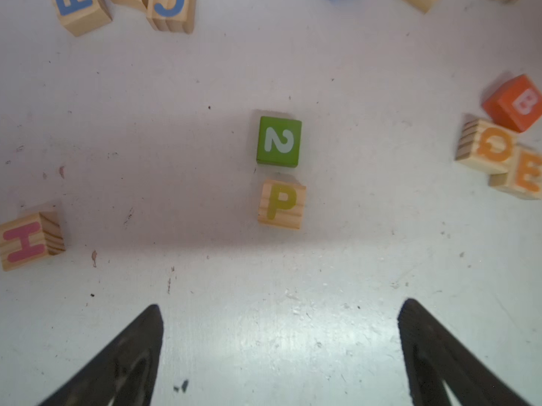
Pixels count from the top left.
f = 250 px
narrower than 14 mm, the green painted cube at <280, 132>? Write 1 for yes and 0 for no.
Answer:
0
